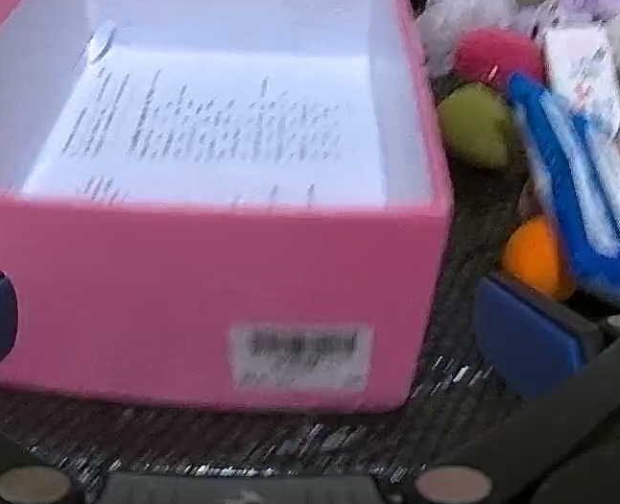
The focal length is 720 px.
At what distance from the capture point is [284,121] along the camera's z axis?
43.3 centimetres

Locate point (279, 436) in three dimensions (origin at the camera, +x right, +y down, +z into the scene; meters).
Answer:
(-0.011, 0.073, 0.276)

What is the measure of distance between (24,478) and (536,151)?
30.5 cm

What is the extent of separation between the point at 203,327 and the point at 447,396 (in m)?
0.11

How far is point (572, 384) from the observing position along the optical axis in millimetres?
87

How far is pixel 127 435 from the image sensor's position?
0.27 m

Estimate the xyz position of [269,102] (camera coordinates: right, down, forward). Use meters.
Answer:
(-0.026, -0.095, 0.446)

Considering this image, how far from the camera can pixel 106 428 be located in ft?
0.90

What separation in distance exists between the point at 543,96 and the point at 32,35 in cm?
28.0

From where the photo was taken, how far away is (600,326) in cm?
10.5

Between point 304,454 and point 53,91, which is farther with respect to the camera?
point 53,91

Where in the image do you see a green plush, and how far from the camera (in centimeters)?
[480,124], 38.7 centimeters

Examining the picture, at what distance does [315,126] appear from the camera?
432 mm

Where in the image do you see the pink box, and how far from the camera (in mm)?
(154,287), 235 mm

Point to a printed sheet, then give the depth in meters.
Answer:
[211, 133], 0.421 meters

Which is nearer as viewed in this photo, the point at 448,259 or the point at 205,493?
the point at 205,493

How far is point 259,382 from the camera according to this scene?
0.27 metres

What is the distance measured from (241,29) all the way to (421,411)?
0.30 metres

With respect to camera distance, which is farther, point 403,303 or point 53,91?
point 53,91

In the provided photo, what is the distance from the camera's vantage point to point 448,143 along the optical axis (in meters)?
0.40
